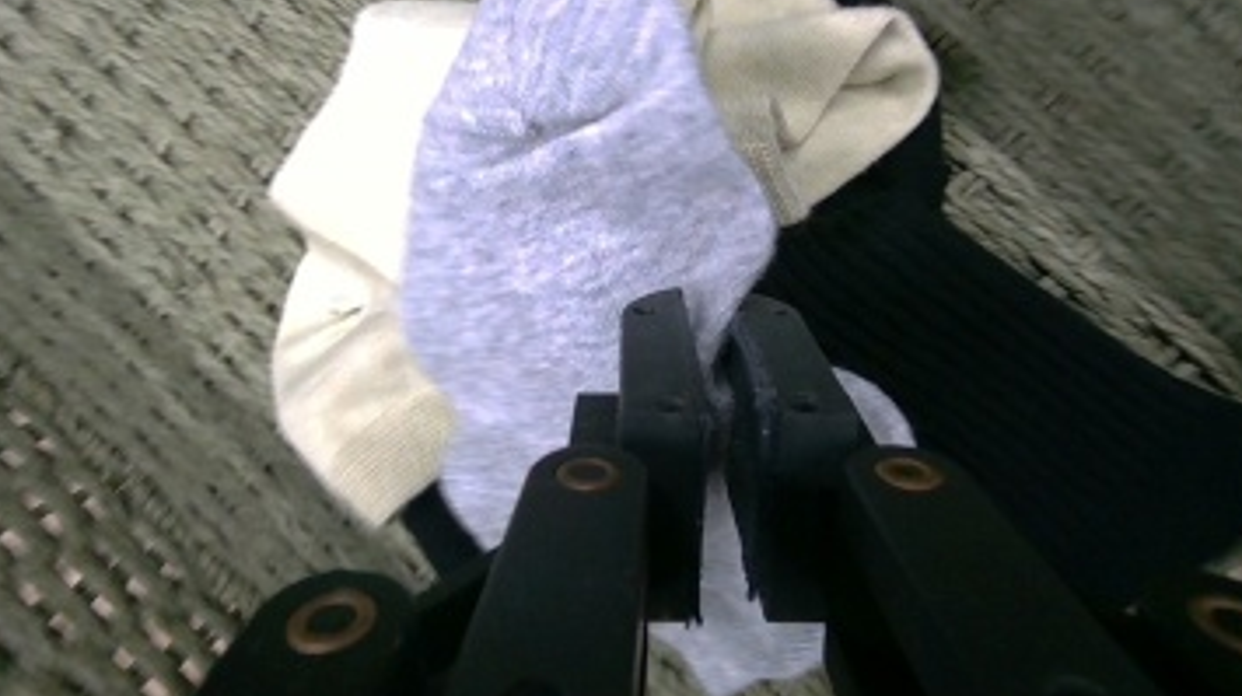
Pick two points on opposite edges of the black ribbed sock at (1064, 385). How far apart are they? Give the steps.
Real span ~ 9.1 cm
Opposite edges: (852, 186), (1232, 543)
Span in pixels = sqrt((1232 - 852)**2 + (543 - 186)**2) = 521 px
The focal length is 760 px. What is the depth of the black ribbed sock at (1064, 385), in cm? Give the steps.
Depth = focal length * real span / span in pixels = 760 * 9.1 / 521 = 13.3 cm
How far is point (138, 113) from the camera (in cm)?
18.9
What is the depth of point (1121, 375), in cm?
12.9
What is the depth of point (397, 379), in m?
0.152
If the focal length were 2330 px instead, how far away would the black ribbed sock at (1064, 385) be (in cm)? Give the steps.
Depth = focal length * real span / span in pixels = 2330 * 9.1 / 521 = 40.7 cm
